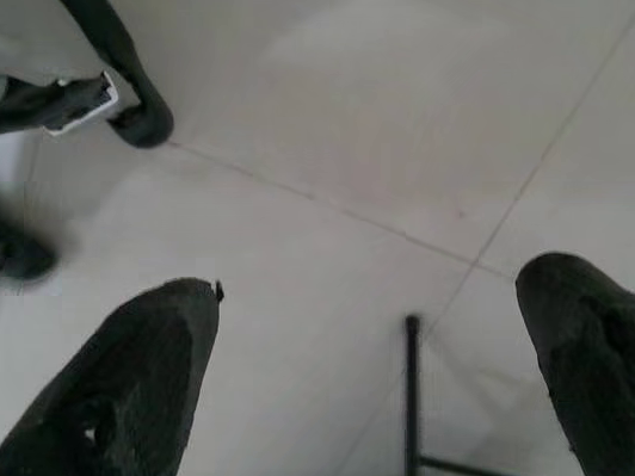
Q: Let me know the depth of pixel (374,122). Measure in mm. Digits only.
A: 575
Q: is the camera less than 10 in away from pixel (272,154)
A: No
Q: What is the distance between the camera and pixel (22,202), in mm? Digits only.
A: 578
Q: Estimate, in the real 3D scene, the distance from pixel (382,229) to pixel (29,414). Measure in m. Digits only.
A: 0.592
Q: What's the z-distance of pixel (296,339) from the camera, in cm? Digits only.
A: 70.8
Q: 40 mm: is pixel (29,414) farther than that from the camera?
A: Yes
